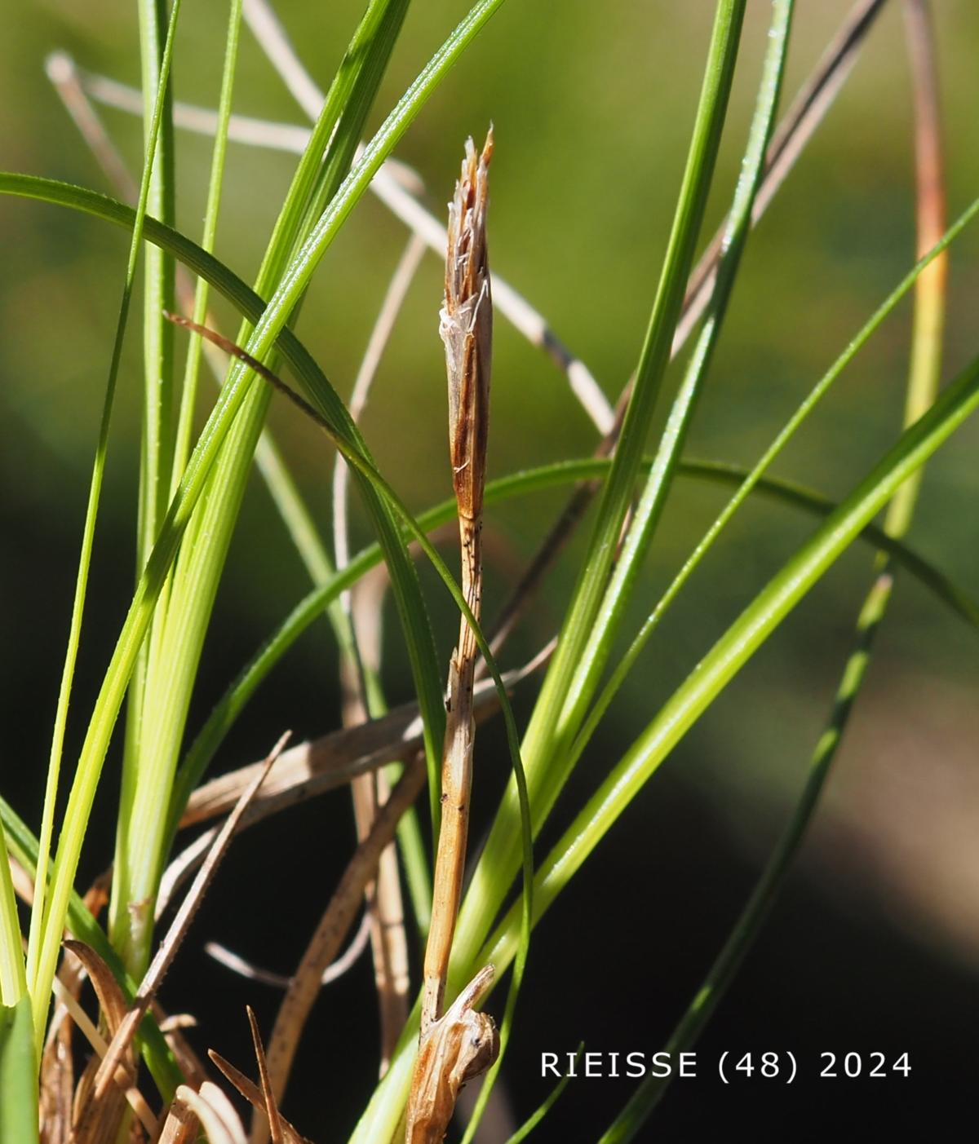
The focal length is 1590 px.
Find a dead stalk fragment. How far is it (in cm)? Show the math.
Position in the image: (470, 510)
Edges: (422, 1031), (490, 132)
Apparent span = sqrt((490 - 422)^2 + (1031 - 132)^2) = 902 px
True span: about 4.2 cm
Depth = focal length * true span / apparent span = 1590 * 4.2 / 902 = 7.4 cm
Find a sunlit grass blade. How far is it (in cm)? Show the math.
Position in the image: (874, 601)
Edges: (626, 1137), (923, 8)
Apparent span = sqrt((923 - 626)^2 + (1137 - 8)^2) = 1167 px
True span: about 7.8 cm
Depth = focal length * true span / apparent span = 1590 * 7.8 / 1167 = 10.6 cm
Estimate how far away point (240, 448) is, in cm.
8.5
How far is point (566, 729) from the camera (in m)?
0.09
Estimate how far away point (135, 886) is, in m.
0.09
